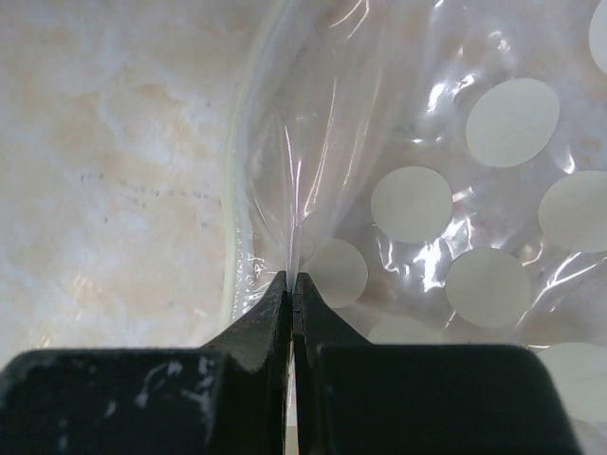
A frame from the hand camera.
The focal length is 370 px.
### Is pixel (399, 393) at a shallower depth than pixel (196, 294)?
Yes

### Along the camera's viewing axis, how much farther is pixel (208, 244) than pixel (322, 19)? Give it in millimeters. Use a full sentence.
The difference in camera distance, pixel (208, 244) minus pixel (322, 19), is 27 millimetres.

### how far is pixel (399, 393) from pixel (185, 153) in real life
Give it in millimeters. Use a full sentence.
A straight line from pixel (185, 153) to pixel (399, 393) would be 142 millimetres long.

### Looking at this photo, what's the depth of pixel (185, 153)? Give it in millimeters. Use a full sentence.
The camera is separated from pixel (185, 153) by 154 millimetres.

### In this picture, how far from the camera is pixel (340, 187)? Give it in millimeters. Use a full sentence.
The image puts pixel (340, 187) at a depth of 143 millimetres.

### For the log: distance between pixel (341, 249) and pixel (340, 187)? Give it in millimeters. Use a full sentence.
The distance from pixel (341, 249) to pixel (340, 187) is 25 millimetres.

